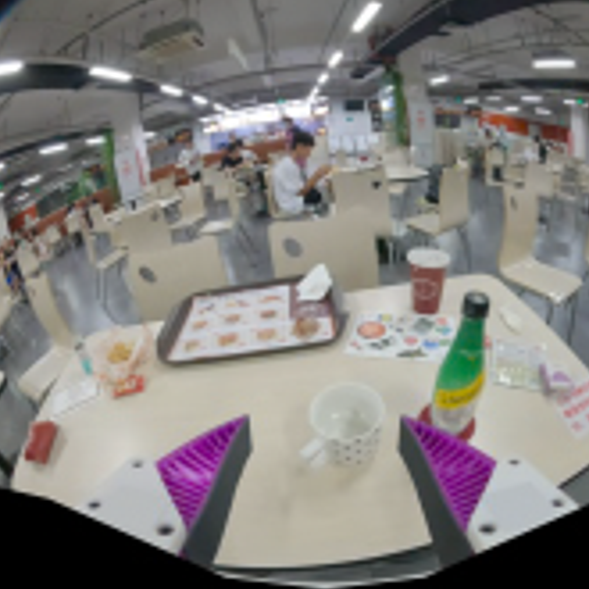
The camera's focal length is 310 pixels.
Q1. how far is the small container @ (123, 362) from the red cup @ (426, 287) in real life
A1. approximately 654mm

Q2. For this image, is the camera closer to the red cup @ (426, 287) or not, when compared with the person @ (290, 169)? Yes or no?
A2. yes

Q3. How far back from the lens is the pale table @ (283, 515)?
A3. approximately 312mm

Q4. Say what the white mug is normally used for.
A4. Drinking beverages

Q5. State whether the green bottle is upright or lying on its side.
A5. The green bottle is standing upright.

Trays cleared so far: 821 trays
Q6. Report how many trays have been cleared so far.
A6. So far, 821 trays have been cleared.

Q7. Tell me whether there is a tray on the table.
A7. Yes, there is a tray on the table.

